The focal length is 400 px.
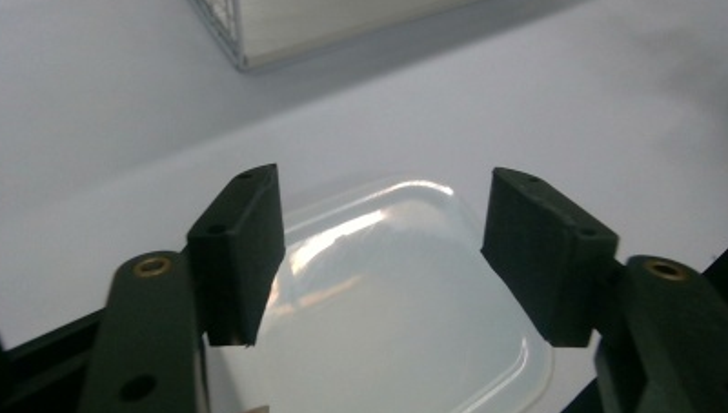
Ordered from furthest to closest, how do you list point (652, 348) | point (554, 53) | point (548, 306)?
point (554, 53), point (548, 306), point (652, 348)

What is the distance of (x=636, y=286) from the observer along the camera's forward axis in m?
0.068

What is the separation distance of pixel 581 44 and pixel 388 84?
219 millimetres

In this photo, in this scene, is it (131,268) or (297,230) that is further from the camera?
(297,230)

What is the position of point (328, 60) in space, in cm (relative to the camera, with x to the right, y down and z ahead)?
(-2.8, -11.4, 30.9)

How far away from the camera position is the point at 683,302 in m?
0.064

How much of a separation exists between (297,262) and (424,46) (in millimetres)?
223

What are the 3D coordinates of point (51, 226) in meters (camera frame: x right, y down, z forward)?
(-0.169, 0.011, 0.210)

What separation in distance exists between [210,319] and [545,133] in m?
0.306

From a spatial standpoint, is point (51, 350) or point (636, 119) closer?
point (51, 350)

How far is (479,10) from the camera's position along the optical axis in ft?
1.250

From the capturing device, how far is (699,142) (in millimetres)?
351

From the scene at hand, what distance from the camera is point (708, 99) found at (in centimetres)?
38.5

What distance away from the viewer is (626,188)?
30.5 cm

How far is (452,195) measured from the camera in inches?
10.59

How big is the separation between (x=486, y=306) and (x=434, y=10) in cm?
26.3

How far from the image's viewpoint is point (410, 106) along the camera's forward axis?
0.990 ft

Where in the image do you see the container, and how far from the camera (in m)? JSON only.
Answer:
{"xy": [401, 297], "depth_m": 0.228}
